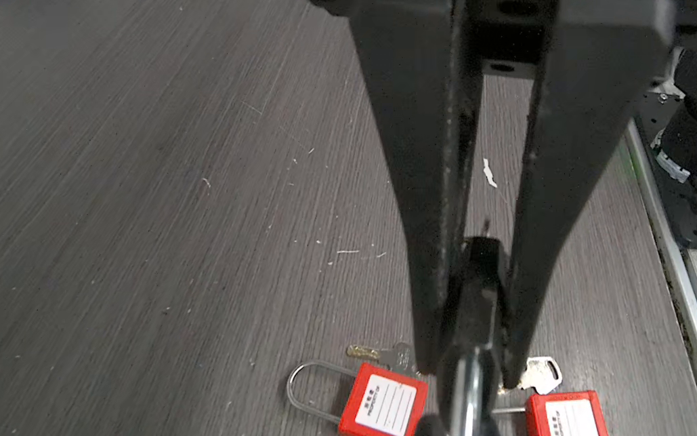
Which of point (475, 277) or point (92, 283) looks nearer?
point (475, 277)

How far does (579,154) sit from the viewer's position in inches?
2.90

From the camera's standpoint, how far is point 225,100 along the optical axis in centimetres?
48.7

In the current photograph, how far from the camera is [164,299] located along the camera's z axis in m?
0.364

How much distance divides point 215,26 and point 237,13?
3.3 centimetres

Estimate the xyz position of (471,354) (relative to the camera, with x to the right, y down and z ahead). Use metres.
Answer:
(0.025, 0.025, 0.089)

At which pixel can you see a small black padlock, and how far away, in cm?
(482, 282), 9.4 cm

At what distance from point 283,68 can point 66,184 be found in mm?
216

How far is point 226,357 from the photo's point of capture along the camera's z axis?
33.6cm

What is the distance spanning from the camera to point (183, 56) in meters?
0.529

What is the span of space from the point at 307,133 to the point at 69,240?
0.644 feet

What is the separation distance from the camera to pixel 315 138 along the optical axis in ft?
1.477

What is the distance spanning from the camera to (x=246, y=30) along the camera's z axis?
0.555 metres

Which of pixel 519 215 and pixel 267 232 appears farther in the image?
pixel 267 232

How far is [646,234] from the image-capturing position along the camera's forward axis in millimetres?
366

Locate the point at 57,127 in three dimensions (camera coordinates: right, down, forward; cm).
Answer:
(-24.9, -7.8, 46.9)

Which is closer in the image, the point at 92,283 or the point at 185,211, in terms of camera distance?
the point at 92,283
